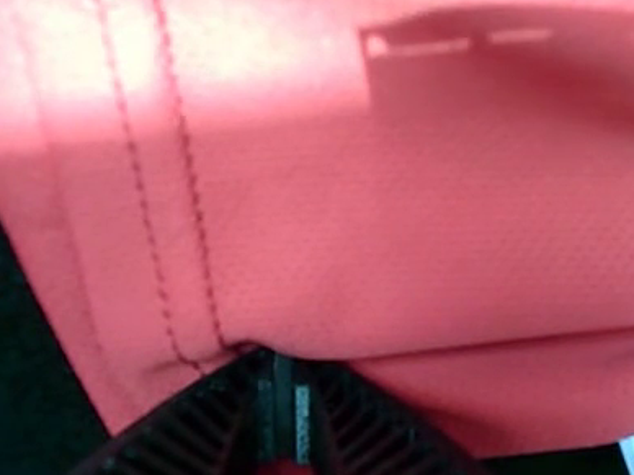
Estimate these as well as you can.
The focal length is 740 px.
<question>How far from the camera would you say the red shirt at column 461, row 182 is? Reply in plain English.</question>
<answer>I'd estimate 110 mm.</answer>
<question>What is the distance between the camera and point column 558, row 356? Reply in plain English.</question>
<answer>Depth: 128 mm.</answer>
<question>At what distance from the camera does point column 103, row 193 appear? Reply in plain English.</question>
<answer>Point column 103, row 193 sits about 110 mm away.</answer>
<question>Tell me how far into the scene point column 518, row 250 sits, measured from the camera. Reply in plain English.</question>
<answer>The depth is 114 mm.</answer>
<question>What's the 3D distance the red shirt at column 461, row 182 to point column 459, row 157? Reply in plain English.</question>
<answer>Somewhere around 4 mm.</answer>
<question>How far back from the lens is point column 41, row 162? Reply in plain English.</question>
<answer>It's about 109 mm away.</answer>
